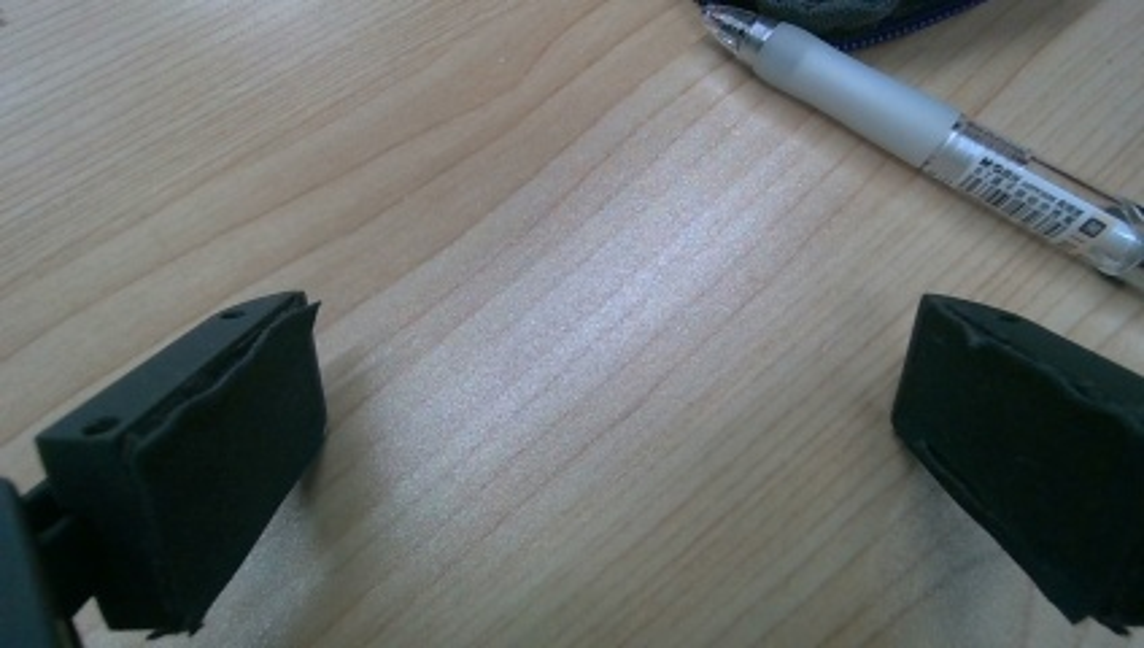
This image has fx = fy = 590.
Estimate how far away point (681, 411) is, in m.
0.099
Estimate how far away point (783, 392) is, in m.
0.100
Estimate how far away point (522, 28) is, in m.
0.131
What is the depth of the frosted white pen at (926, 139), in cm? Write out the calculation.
Actual size ≈ 1.3 cm
Opposite edges: (913, 165), (946, 103)
Apparent size = sqrt((946 - 913)^2 + (165 - 103)^2) = 70 px
Distance from the camera = focal length * actual size / apparent size = 590 * 1.3 / 70 = 11.0 cm
